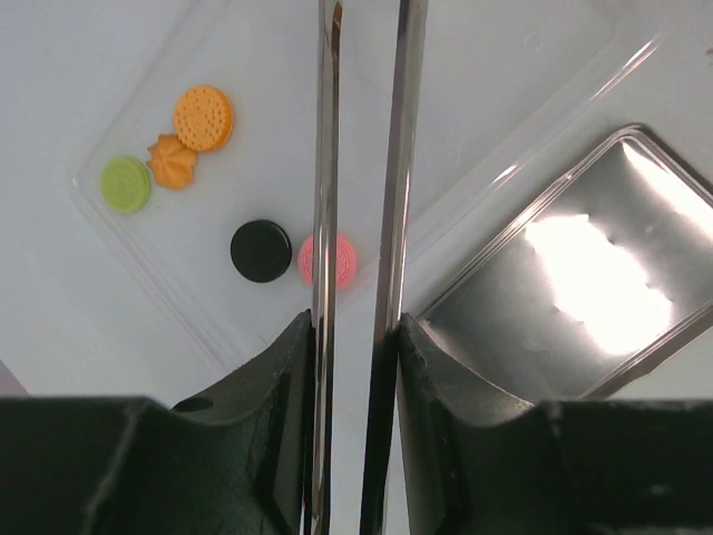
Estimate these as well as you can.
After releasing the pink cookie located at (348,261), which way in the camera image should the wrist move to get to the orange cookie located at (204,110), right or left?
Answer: left
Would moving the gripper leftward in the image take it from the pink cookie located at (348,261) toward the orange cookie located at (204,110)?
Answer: yes
